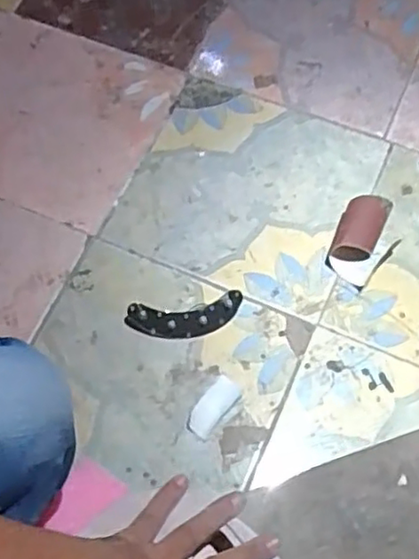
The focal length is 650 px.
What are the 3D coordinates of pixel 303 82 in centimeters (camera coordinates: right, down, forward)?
(17.6, -37.1, 126.5)

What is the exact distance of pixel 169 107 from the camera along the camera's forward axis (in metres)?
1.239

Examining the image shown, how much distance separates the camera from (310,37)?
1305 millimetres

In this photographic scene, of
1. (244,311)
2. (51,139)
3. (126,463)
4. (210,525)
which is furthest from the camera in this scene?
(51,139)

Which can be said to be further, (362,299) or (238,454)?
(362,299)

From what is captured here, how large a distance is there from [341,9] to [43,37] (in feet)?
1.949

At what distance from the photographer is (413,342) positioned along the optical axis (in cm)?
103.5

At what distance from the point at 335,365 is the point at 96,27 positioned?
2.735 ft

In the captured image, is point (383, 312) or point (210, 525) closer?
point (210, 525)

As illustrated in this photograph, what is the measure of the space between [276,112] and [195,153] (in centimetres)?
17.3

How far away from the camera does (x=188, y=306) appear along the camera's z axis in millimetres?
1068

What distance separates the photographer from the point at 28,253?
1.094m

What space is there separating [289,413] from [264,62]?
68.0 cm

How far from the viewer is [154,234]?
111.9cm

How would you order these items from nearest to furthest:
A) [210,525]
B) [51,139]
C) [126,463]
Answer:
[210,525] → [126,463] → [51,139]

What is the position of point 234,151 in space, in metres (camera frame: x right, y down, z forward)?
(0.045, -0.231, 1.201)

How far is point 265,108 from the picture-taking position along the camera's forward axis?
123.6 cm

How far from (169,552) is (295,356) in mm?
593

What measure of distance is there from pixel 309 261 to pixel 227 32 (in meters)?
0.517

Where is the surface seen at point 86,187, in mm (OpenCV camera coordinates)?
(-217, -161, 1153)

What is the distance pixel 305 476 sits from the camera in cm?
55.1

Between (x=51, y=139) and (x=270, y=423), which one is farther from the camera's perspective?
(x=51, y=139)

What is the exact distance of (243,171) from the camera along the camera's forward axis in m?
1.180
